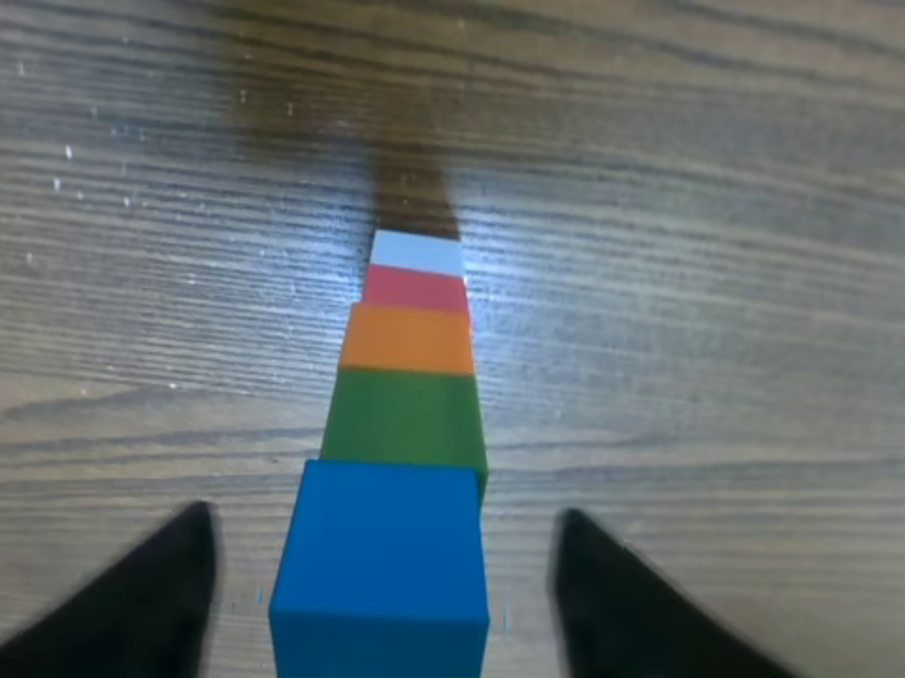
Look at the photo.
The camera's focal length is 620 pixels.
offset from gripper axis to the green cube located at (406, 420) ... 0.4 cm right, then 1.4 cm up.
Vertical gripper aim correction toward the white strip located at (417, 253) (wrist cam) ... Up.
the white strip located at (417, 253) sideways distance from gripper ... 0.8 cm right.
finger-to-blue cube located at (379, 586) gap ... 2.4 cm.
